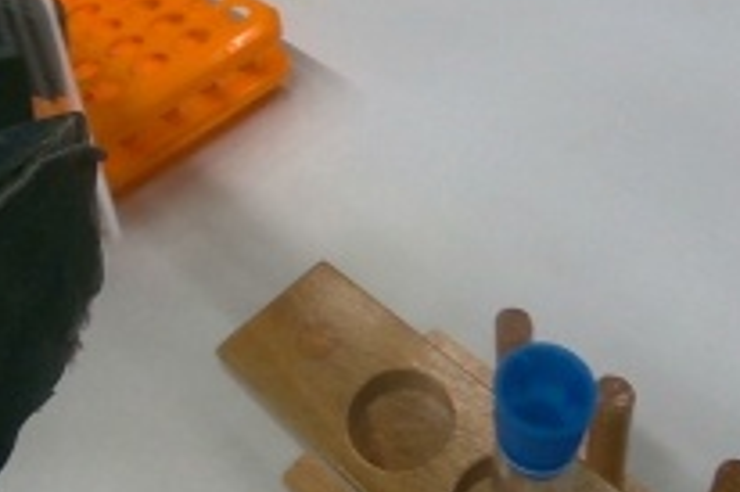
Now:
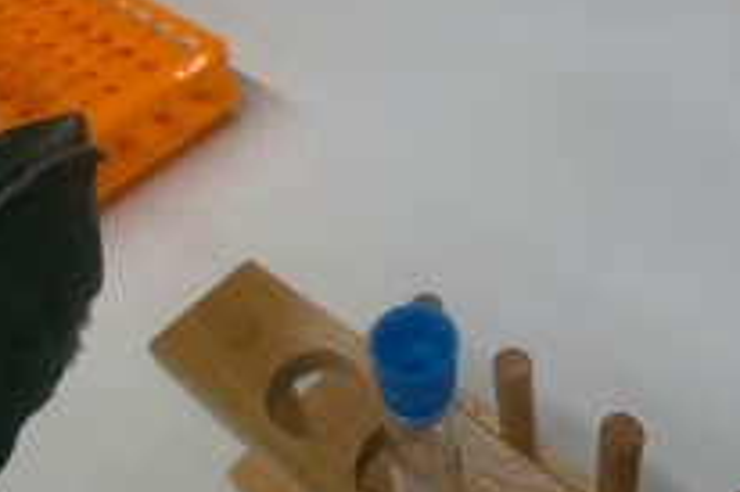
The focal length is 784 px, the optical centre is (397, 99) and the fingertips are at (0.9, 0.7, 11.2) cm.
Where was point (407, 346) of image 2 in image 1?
[537, 393]
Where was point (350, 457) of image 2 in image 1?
out of view
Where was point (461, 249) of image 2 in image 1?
[520, 245]
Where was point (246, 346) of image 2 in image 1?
[323, 358]
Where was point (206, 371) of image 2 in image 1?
[282, 385]
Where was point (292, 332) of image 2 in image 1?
[374, 345]
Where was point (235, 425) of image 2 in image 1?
[314, 448]
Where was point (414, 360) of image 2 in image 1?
[545, 412]
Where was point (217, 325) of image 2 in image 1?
[291, 331]
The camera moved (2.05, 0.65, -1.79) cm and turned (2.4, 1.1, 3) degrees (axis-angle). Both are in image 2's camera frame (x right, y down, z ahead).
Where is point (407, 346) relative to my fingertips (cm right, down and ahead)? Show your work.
Same point in image 1: (537, 393)
Lens distortion: small
With the camera's turn undone = (537, 393) rotated by (-2.4, -1.1, -3) degrees = (540, 422)
Parallax in x = 540 − 407 = 133 px
Pixels from centre = 540 − 397 = 143 px
Depth = (focal length × move right − pixels from centre × move ahead) ÷ parallax = (784 × 2.05 − 143 × (-1.79)) ÷ 133 = (1607.2 − (-255.97)) ÷ 133 = 1863.17 ÷ 133 = 14.0 cm
Right of the camera = (x − centre x) × depth ÷ focal length = (407 − 397) × 14.0 ÷ 784 = 0.2 cm
Down from the camera = (y − centre y) × depth ÷ focal length = (346 − 99) × 14.0 ÷ 784 = 4.4 cm
From the fingertips = (right, down, depth) − fingertips = (0.2, 4.4, 14.0) − (0.9, 0.7, 11.2) = (-0.7, 3.7, 2.8) cm
Is that point where the fingertips would close? no
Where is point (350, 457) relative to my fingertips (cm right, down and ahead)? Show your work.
Same point in image 1: out of view, so can't triangulate
Estimated depth ≈ 16.7 cm
Right of the camera = (x − centre x) × depth ÷ focal length = (350 − 397) × 16.7 ÷ 784 = -1.0 cm
Down from the camera = (y − centre y) × depth ÷ focal length = (457 − 99) × 16.7 ÷ 784 = 7.6 cm
From the fingertips = (right, down, depth) − fingertips = (-1.0, 7.6, 16.7) − (0.9, 0.7, 11.2) = (-1.9, 6.9, 5.5) cm
Is that point where the fingertips would close? no
